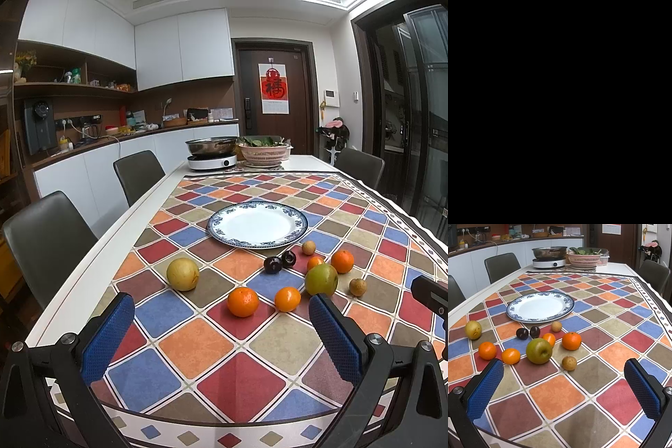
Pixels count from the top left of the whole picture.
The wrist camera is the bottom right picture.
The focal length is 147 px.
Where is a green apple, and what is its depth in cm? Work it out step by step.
Location: (538, 350)
Endpoints: (525, 351), (552, 351)
Size in the image = 552 − 525 = 27 px
Physical size ≈ 4.8 cm
Distance from the camera = focal length × physical size / size in the image = 147 × 4.8 / 27 = 26.1 cm
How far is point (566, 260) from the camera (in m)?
1.05
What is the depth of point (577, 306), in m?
0.47
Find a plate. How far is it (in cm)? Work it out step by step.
Location: (568, 304)
Endpoints: (506, 309), (574, 305)
Size in the image = √((574 − 506)² + (309 − 305)²) = 68 px
Physical size ≈ 21.4 cm
Distance from the camera = focal length × physical size / size in the image = 147 × 21.4 / 68 = 46.3 cm
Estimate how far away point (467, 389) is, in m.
0.06
